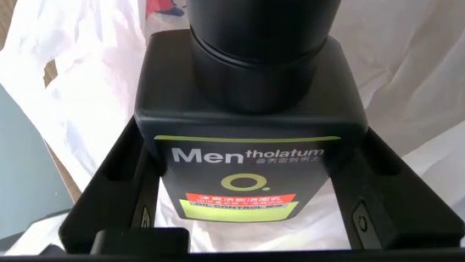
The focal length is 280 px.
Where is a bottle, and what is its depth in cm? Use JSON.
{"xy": [251, 118], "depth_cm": 7.8}
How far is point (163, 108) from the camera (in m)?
0.08
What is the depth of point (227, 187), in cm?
11.0
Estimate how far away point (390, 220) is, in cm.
6.9
